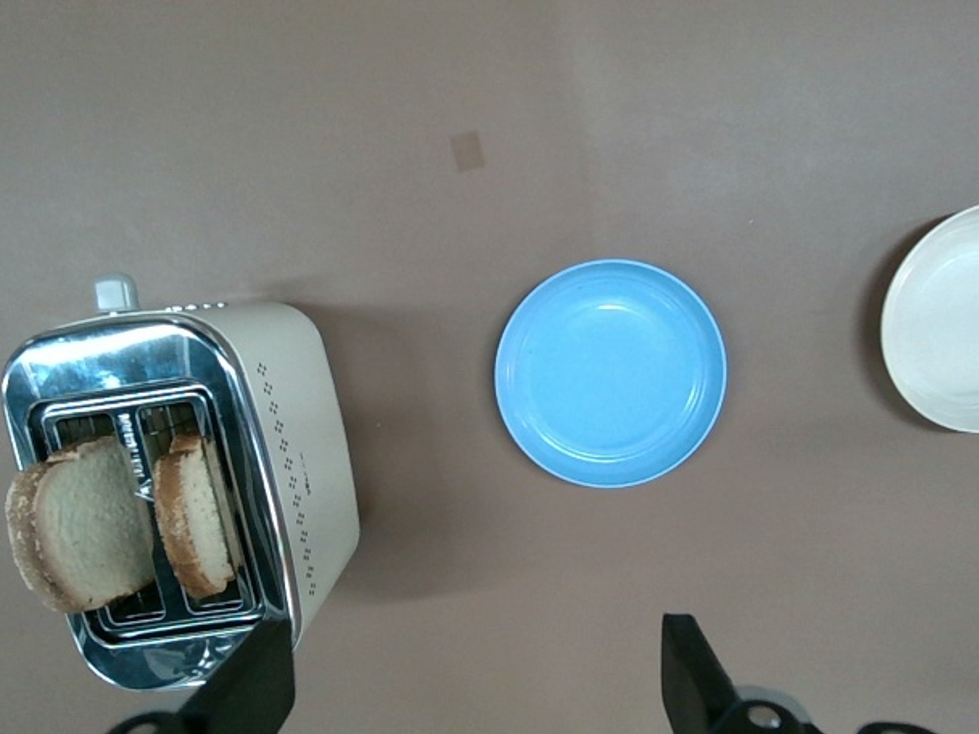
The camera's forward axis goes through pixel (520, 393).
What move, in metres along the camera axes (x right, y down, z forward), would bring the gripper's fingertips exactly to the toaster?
-0.163, -0.074, 0.213
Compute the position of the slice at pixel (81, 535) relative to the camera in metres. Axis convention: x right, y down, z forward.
-0.264, 0.086, 0.372
